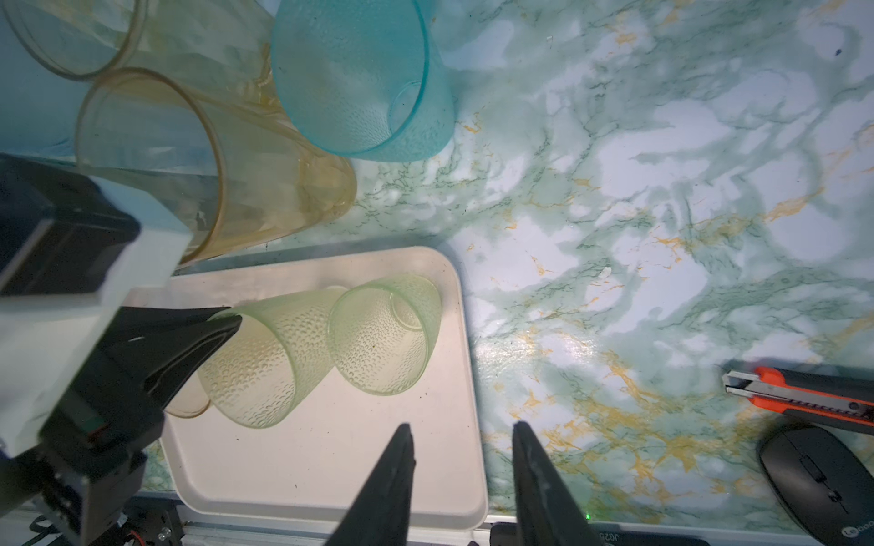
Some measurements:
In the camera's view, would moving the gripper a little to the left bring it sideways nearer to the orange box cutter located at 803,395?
No
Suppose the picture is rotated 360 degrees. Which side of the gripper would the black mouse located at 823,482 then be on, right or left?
Right
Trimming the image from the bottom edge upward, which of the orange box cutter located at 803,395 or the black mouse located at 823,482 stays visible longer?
The orange box cutter
